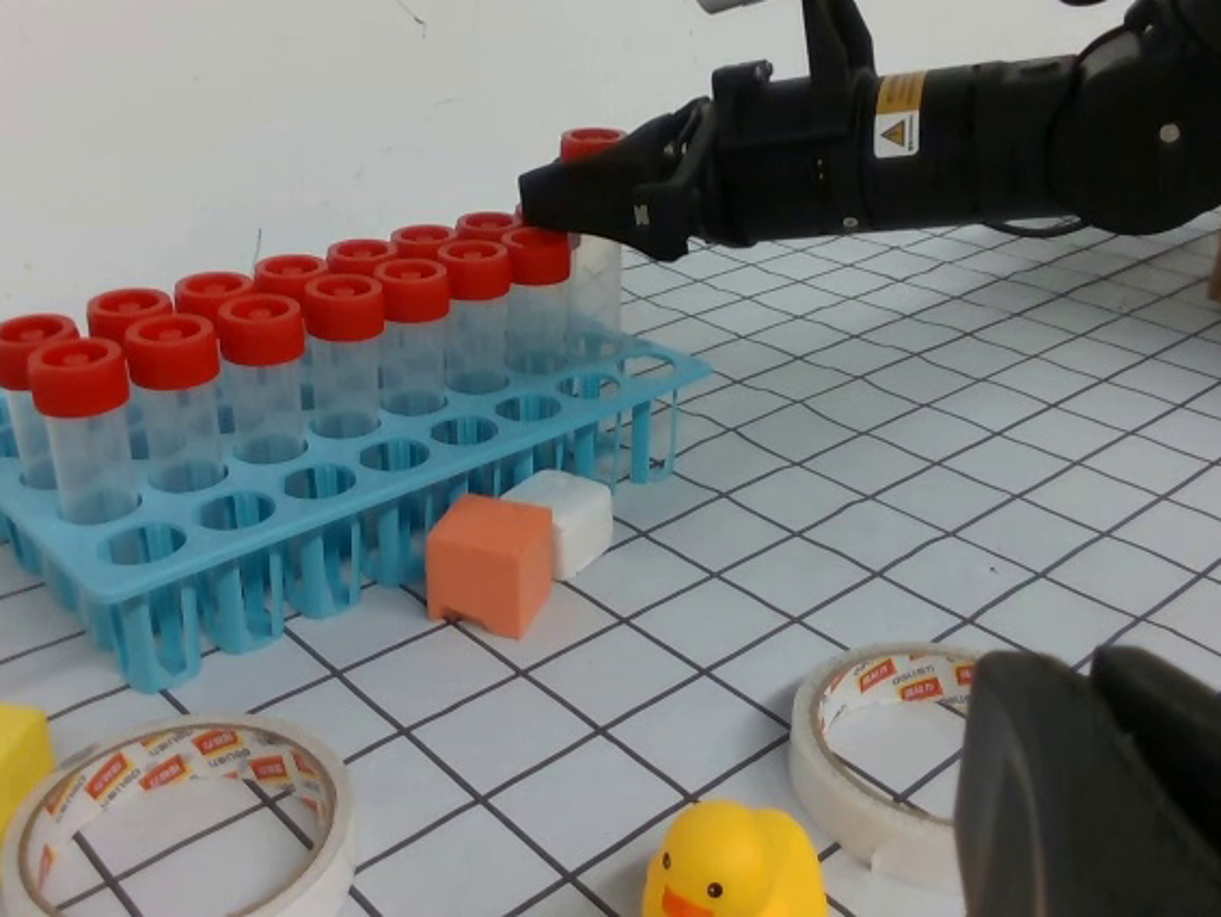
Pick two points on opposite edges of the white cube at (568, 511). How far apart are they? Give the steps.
True size ≈ 4.1 cm
Edges: (542, 472), (598, 557)
Apparent size = sqrt((598 - 542)^2 + (557 - 472)^2) = 102 px
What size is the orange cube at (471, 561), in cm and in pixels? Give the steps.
True size ≈ 4.8 cm
Edges: (425, 553), (550, 577)
Apparent size = sqrt((550 - 425)^2 + (577 - 553)^2) = 127 px
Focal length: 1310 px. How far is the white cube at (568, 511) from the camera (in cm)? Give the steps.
Distance from the camera = focal length * true size / apparent size = 1310 * 4.1 / 102 = 52.7 cm
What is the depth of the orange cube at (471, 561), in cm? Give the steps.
Distance from the camera = focal length * true size / apparent size = 1310 * 4.8 / 127 = 49.5 cm
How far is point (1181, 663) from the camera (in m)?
0.466
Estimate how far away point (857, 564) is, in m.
0.526
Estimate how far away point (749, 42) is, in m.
0.916
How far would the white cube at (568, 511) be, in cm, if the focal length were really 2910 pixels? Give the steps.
Distance from the camera = focal length * true size / apparent size = 2910 * 4.1 / 102 = 117.0 cm
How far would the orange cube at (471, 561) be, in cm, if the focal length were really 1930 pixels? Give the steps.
Distance from the camera = focal length * true size / apparent size = 1930 * 4.8 / 127 = 72.9 cm
